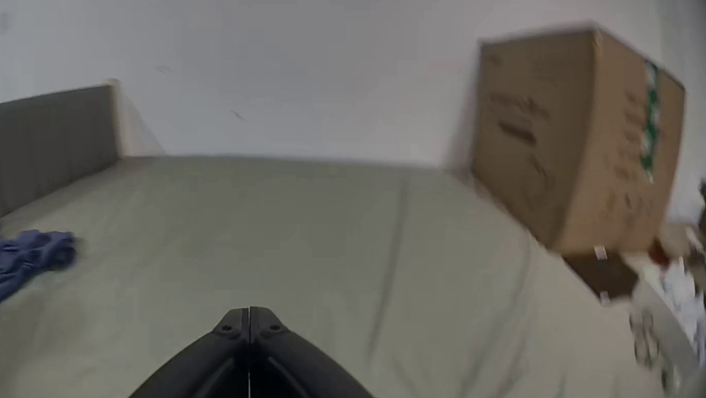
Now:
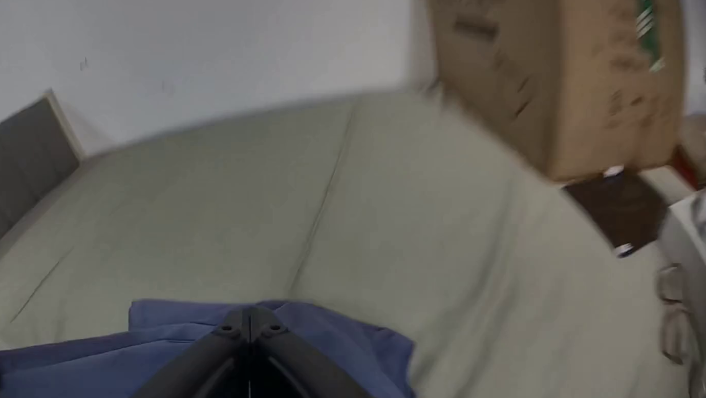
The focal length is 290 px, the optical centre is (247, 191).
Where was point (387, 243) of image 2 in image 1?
[451, 278]
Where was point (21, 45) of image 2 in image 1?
[97, 27]
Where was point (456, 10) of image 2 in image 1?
[503, 115]
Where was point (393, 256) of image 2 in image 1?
[457, 287]
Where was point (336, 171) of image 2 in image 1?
[401, 222]
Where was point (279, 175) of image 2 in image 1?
[352, 216]
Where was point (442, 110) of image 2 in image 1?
[475, 191]
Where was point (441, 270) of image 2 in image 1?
[490, 299]
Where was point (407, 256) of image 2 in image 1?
[466, 288]
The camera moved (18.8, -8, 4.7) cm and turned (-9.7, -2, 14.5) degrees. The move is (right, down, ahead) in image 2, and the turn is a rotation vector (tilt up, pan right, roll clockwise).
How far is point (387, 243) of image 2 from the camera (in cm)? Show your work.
Same point in image 1: (451, 278)
Lens distortion: too large to triangulate
Estimated depth ≈ 34.3 cm
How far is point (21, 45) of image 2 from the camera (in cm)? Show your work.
Same point in image 1: (97, 27)
Lens distortion: too large to triangulate
Estimated depth ≈ 99.7 cm
